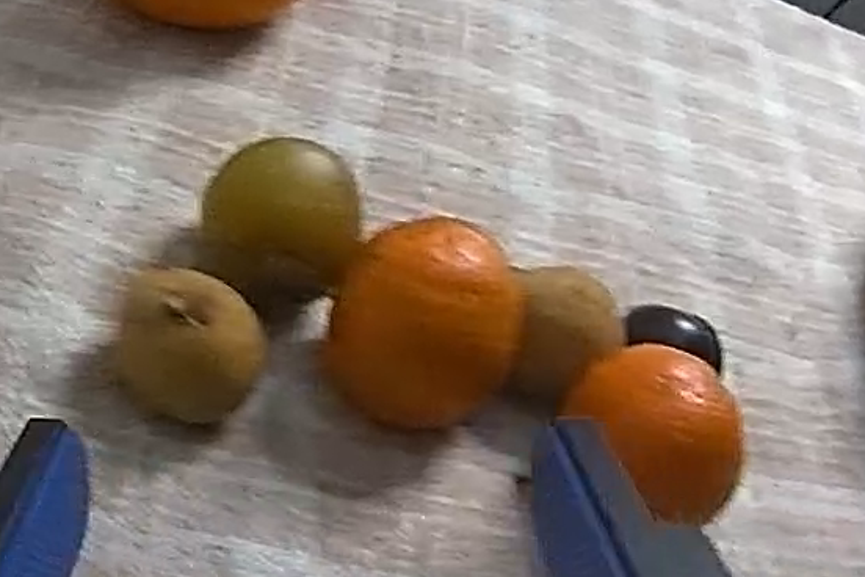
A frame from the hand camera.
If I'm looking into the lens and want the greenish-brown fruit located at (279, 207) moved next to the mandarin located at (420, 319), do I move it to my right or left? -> Left.
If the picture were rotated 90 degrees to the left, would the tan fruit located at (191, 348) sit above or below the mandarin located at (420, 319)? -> Below.
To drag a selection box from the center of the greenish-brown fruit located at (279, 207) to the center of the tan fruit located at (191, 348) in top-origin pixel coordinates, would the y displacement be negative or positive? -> Positive.
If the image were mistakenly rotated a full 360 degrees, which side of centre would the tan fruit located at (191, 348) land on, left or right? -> Left.
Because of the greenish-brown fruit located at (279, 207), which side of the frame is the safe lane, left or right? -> Right.
